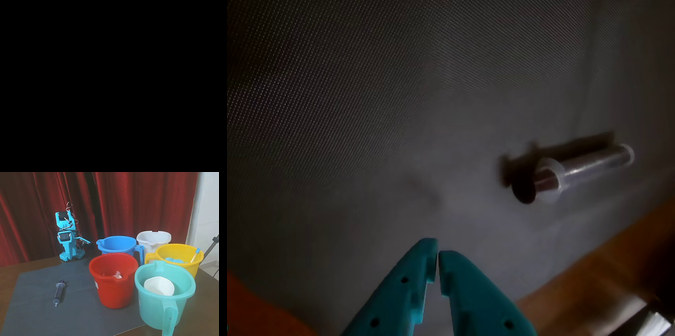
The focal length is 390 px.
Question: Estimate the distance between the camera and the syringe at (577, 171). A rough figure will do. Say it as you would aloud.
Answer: twenty-two centimetres

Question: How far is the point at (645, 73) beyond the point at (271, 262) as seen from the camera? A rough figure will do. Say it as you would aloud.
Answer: six centimetres

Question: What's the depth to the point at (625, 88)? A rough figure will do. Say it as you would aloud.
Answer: twenty-two centimetres

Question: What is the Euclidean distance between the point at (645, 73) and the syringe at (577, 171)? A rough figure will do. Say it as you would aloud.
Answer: eight centimetres

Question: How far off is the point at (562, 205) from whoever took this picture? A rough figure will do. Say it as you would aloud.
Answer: twenty-five centimetres

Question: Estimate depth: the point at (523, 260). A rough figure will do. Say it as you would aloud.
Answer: twenty-seven centimetres

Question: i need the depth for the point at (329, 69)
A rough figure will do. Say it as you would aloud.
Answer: thirteen centimetres

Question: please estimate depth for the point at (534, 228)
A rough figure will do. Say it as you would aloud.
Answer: twenty-five centimetres

